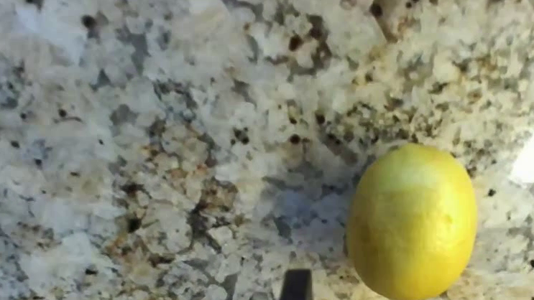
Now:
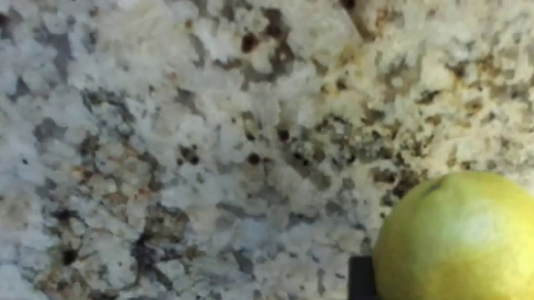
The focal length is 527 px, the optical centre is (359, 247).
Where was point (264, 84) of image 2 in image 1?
[306, 77]
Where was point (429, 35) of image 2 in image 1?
[440, 38]
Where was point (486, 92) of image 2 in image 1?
[485, 84]
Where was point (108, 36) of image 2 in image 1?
[179, 36]
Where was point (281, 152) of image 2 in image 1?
[317, 133]
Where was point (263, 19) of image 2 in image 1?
[307, 24]
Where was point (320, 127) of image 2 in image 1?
[350, 112]
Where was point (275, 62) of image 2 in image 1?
[316, 58]
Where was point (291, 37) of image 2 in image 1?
[329, 39]
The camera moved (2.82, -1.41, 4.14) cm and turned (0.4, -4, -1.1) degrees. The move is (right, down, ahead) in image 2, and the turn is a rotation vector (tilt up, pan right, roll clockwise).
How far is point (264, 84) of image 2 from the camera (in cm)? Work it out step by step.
Match in image 1: (306, 77)
Lens distortion: small
Without the rotation = (306, 77) rotated by (-0.4, 4, 1.1) degrees = (346, 81)
Shift in x = 346 - 264 = 82 px
Pixels from centre = 346 - 359 = -13 px
Depth = (focal length * move right - pixels from centre * move ahead) / shift = (527 * 2.82 - (-13) * 4.14) / 82 = (1486.14 - (-53.82)) / 82 = 1539.96 / 82 = 18.8 cm
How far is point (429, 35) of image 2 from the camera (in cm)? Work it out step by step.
Match in image 1: (440, 38)
Lens distortion: small
Without the rotation = (440, 38) rotated by (-0.4, 4, 1.1) degrees = (482, 41)
Shift in x = 482 - 429 = 53 px
Pixels from centre = 482 - 359 = 123 px
Depth = (focal length * move right - pixels from centre * move ahead) / shift = (527 * 2.82 - 123 * 4.14) / 53 = (1486.14 - 509.22) / 53 = 976.92 / 53 = 18.4 cm
